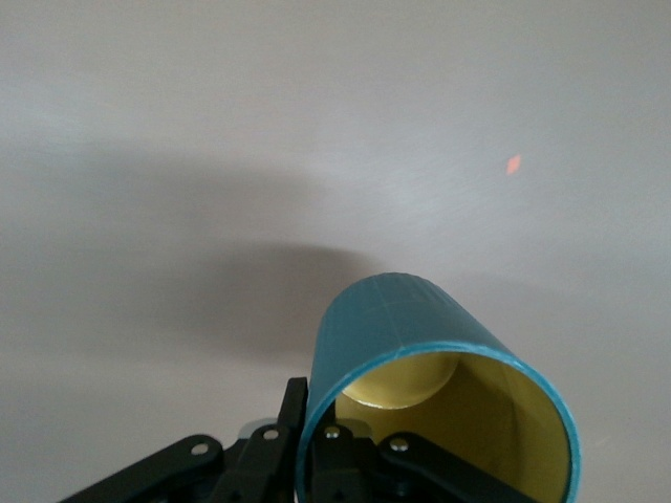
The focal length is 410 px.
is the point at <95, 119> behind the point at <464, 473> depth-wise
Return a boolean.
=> true
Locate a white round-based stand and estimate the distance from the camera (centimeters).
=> not visible
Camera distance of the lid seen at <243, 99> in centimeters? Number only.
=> can't see any lid
